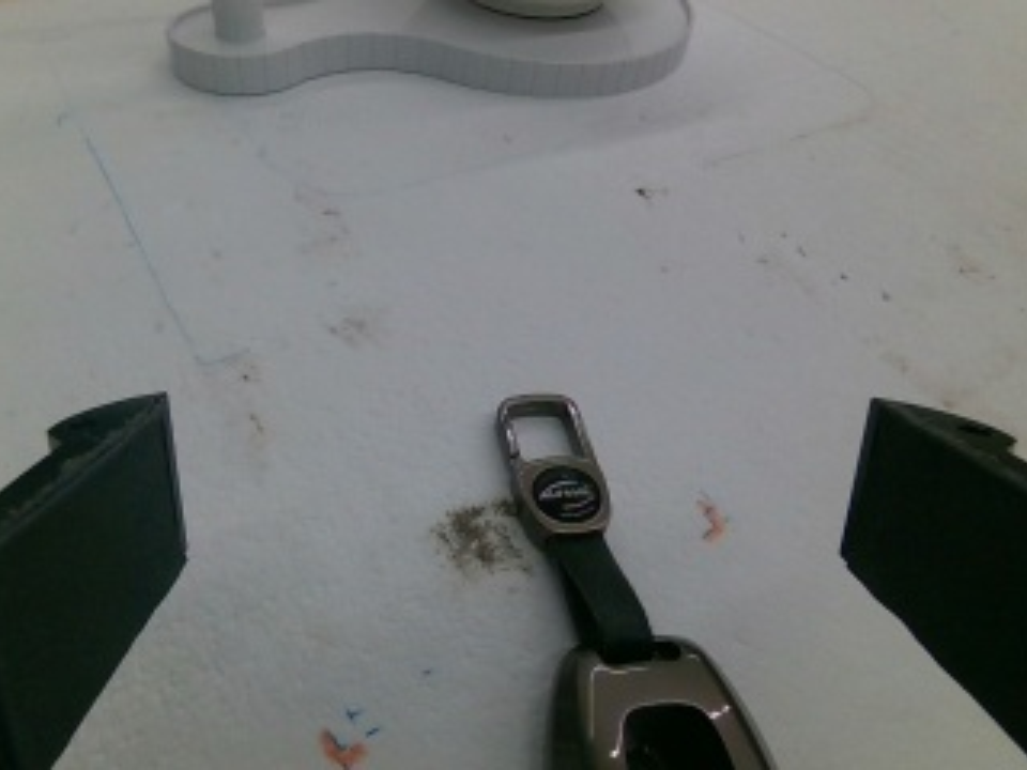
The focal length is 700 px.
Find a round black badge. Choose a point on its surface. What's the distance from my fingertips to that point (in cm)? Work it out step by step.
Where the fingertips would meet: at (502, 431), depth ~ 11.4 cm
Round black badge: at (569, 495), depth ~ 15.8 cm
Ahead = object depth - fingertip depth = 15.8 - 11.4 = 4.4 cm
Right of the fingertips ~ 1.9 cm
Down from the fingertips ~ 1.8 cm
Distance = sqrt(ahead**2 + right**2 + down**2) = sqrt(4.4**2 + 1.9**2 + 1.8**2) = 5.1 cm
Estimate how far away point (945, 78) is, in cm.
35.3
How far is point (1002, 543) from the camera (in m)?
0.072
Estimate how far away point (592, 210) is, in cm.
24.8
